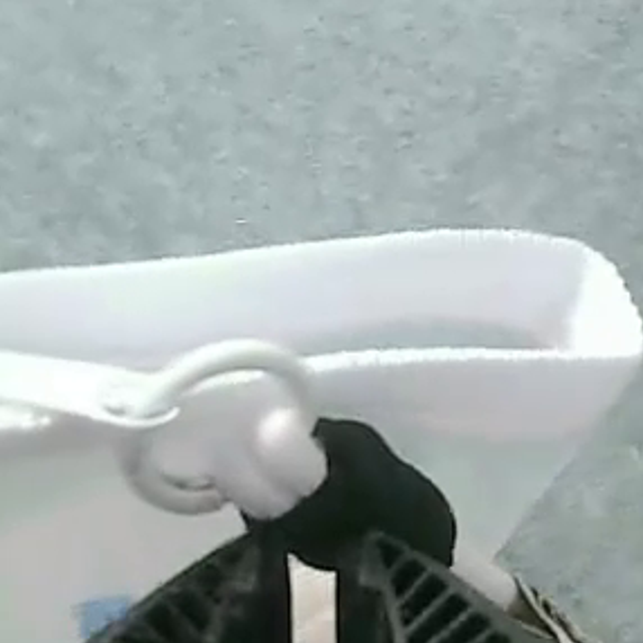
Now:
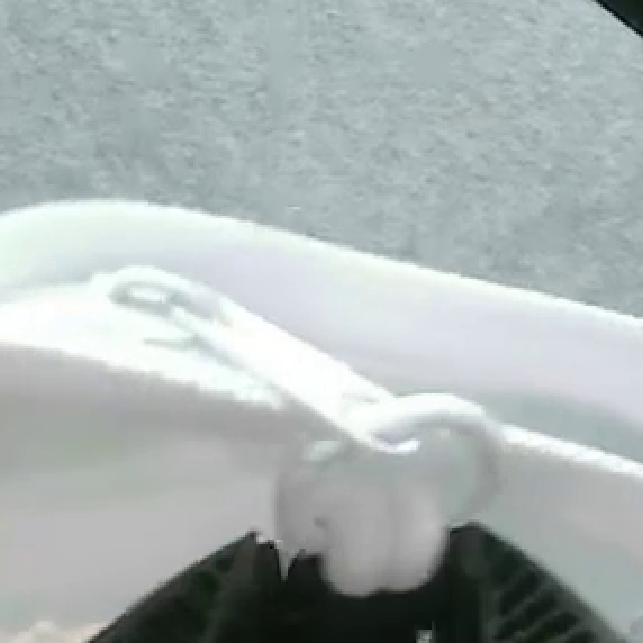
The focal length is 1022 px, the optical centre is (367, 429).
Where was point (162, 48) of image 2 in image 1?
[78, 111]
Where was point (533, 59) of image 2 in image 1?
out of view
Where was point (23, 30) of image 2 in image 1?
out of view
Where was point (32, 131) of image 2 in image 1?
out of view
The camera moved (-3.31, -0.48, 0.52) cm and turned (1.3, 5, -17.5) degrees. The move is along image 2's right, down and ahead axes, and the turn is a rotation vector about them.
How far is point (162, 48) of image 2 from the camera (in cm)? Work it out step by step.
Same point in image 1: (78, 111)
Lens distortion: small
With the camera's turn undone = (78, 111) rotated by (-1.3, -5, 17.5) degrees = (92, 42)
Parallax in x = 92 - 162 = -70 px
Pixels from centre = 92 - 367 = -275 px
Depth = (focal length × move right - pixels from centre × move ahead) / parallax = (1022 × (-3.31) - (-275) × 0.52) / (-70) = (-3382.82 - (-143)) / (-70) = -3239.82 / (-70) = 46.3 cm
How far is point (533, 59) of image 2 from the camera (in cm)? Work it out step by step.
Same point in image 1: out of view, so can't triangulate
Depth ≈ 49.9 cm
